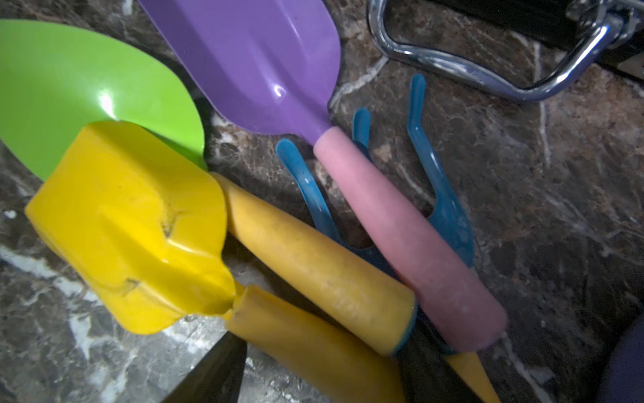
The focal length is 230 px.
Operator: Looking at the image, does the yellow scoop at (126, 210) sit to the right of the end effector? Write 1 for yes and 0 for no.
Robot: 0
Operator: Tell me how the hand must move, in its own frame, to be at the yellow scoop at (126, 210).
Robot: left 7.5 cm, up 4.8 cm, forward 1.4 cm
